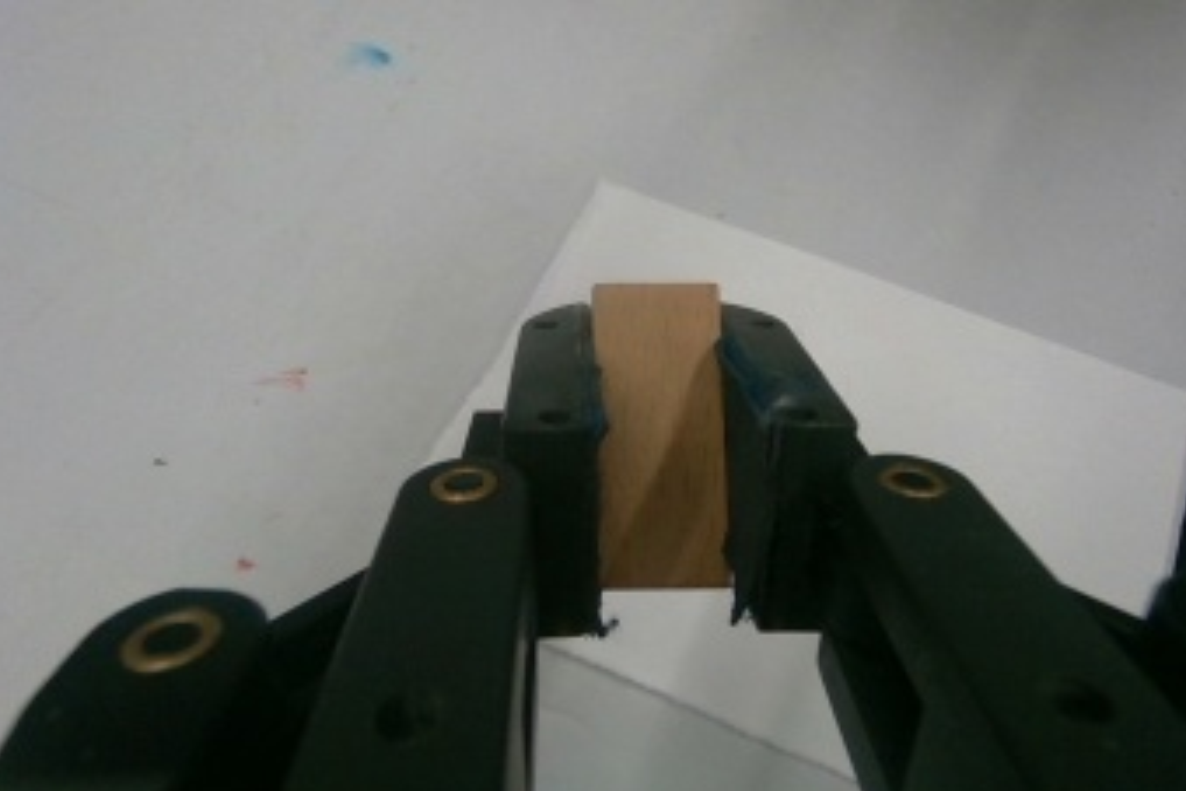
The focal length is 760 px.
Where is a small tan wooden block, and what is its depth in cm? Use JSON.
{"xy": [655, 323], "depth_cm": 9.9}
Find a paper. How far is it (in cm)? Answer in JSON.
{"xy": [1065, 432], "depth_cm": 16.8}
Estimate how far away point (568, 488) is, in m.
0.081
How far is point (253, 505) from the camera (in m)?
0.166
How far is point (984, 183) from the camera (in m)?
0.188
